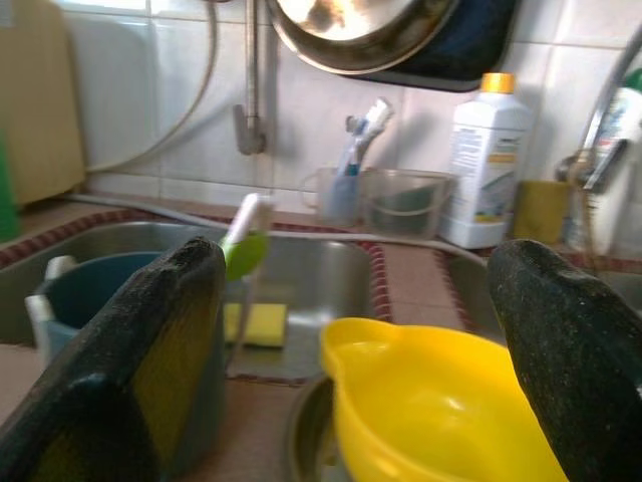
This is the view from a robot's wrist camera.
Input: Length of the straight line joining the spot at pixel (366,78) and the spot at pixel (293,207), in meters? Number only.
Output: 0.226
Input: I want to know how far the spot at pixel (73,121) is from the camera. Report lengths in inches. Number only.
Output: 24.2
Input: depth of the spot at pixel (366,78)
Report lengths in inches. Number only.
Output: 22.9
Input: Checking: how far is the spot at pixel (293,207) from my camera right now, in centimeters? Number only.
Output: 66.1
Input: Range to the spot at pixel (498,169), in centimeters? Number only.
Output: 52.0
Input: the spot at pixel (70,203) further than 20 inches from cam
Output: Yes.
